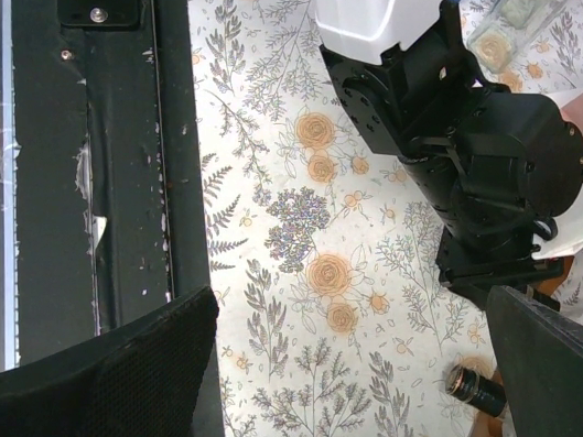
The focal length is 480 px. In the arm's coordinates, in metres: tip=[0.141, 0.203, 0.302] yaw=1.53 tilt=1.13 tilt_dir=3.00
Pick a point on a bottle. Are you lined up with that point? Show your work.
Bottle: at (473, 389)
Spot straight below the gripper: (287, 334)
Offset right in the image ~ 0.161 m
Offset up in the image ~ -0.047 m
Image right, in the arm's axes = (cos(yaw), sin(yaw)) = (cos(1.53), sin(1.53)) = (0.041, 0.999)
Image up, in the arm's axes = (-sin(yaw), cos(yaw)) = (-0.999, 0.041)
Move = offset right * image right + offset up * image up = 0.161 * (0.041, 0.999) + (-0.047) * (-0.999, 0.041) = (0.054, 0.159) m
New position = tip + move = (0.141, 0.203) + (0.054, 0.159) = (0.195, 0.362) m
Distance to move = sqrt(0.054**2 + 0.159**2) = 0.168 m
Lined up (within 0.02 m)? 0.168 >= 0.02, so no
